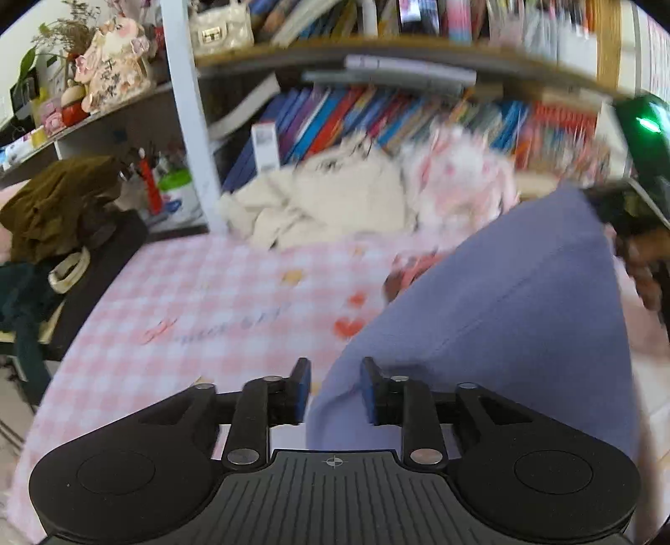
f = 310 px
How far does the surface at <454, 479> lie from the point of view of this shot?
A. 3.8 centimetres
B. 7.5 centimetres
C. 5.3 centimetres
C
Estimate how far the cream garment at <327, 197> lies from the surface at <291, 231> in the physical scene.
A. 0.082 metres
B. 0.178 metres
A
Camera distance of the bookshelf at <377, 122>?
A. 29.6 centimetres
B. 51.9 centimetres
B
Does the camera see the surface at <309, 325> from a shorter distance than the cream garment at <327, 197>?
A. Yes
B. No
A
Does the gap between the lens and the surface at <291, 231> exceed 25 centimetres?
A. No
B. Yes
B
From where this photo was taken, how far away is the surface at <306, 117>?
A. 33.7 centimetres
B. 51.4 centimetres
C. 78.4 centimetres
B
